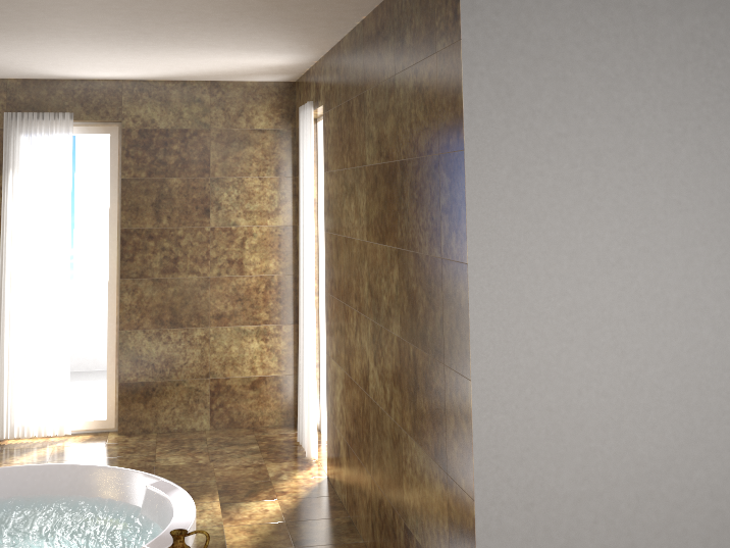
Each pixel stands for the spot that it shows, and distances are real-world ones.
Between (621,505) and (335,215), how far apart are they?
245cm

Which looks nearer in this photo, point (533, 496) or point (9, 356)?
point (533, 496)

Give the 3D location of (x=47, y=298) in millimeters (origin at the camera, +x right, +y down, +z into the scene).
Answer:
(-2207, 168, 6178)

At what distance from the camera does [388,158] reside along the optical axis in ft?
12.3

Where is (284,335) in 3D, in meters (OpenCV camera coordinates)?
(-0.59, 0.43, 6.61)

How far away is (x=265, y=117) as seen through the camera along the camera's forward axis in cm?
643

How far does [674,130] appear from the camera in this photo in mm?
2954

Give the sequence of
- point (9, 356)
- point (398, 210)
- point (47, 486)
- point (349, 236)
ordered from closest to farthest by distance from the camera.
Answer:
point (398, 210) → point (349, 236) → point (47, 486) → point (9, 356)

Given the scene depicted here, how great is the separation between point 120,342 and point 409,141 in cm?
362

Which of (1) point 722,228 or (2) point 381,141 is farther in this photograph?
(2) point 381,141

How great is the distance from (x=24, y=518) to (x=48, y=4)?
2538 millimetres

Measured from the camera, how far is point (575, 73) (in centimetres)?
286

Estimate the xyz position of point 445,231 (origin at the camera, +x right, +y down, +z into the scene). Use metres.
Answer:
(0.27, -0.15, 3.04)

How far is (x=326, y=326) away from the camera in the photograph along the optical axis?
539 cm

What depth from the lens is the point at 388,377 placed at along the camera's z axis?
3914mm

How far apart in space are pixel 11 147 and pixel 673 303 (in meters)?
4.74

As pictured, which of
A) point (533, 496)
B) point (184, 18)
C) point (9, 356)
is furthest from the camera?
point (9, 356)

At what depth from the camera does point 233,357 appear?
6.54m

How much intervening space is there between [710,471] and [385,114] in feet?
5.89

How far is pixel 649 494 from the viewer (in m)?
3.02

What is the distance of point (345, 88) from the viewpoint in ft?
15.2

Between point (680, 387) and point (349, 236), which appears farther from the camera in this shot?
point (349, 236)

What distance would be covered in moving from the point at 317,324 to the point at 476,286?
12.1ft
